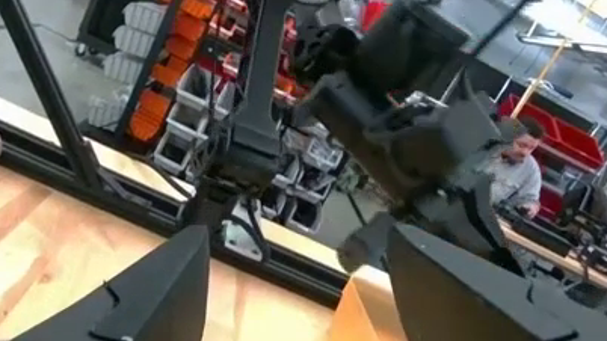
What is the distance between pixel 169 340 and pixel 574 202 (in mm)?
4263

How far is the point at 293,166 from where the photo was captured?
88.09 inches

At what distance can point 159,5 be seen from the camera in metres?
2.433

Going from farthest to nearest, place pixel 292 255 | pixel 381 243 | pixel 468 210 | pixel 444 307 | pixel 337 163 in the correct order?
pixel 337 163, pixel 292 255, pixel 468 210, pixel 381 243, pixel 444 307

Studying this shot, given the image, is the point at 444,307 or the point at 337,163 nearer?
the point at 444,307

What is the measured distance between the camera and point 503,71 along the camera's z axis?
4.950 m

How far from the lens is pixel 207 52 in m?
2.323

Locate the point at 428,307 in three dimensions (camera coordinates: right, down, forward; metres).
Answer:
(0.022, 0.024, 0.089)

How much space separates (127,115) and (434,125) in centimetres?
239.1

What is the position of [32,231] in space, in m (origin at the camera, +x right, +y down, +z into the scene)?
(-0.266, 0.060, 0.449)

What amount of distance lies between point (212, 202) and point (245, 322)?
14.4cm

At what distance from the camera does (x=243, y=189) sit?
0.578 meters

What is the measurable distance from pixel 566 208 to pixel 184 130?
9.742 feet

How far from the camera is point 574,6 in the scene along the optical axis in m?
4.416

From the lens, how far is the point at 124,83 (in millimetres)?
2519

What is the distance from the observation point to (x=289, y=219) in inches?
91.45

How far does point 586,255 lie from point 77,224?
249.7cm

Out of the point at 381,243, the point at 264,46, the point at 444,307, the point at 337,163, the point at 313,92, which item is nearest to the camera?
the point at 444,307

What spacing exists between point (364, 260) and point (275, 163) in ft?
0.783

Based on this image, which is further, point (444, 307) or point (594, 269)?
point (594, 269)

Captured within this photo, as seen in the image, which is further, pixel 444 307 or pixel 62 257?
pixel 62 257

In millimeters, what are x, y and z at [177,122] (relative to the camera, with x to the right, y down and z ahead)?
(-585, -219, 2189)

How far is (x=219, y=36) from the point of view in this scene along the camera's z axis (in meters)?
2.246
